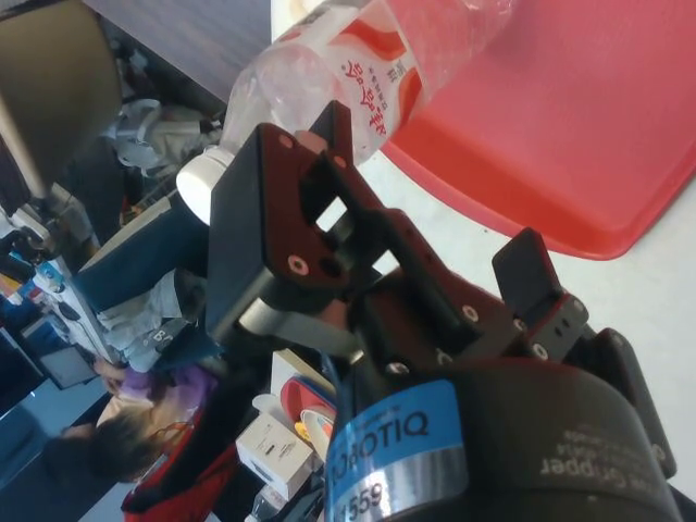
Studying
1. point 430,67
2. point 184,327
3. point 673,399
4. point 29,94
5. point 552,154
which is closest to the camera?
point 430,67

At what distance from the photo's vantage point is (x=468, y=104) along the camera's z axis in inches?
18.28

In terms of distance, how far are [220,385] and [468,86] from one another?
8.255 feet

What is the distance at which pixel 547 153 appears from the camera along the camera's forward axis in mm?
445

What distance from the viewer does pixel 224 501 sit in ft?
8.890

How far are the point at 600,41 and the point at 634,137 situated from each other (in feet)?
0.204

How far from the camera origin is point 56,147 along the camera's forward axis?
1754 millimetres

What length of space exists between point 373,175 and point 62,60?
1.383 m

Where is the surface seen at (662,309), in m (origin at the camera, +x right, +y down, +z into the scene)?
(0.223, 0.026, 0.474)

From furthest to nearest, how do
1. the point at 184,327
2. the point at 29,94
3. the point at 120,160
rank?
the point at 120,160 → the point at 184,327 → the point at 29,94

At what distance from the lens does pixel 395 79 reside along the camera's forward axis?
0.309 metres

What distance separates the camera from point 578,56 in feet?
1.259

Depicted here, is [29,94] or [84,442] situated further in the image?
[84,442]

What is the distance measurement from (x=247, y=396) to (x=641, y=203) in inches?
99.46

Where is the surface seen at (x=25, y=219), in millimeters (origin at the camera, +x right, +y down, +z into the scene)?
(-1003, -165, 2069)

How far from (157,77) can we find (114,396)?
4.253 ft

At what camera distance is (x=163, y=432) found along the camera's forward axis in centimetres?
277.2

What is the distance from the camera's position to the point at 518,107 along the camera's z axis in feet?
1.432

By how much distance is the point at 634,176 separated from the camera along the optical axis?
1.356 ft

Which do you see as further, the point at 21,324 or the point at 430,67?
the point at 21,324

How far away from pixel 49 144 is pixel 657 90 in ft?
5.435

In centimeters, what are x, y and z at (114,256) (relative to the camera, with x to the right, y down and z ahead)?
(-72.2, -5.0, 204.7)

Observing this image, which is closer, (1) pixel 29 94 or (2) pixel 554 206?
(2) pixel 554 206
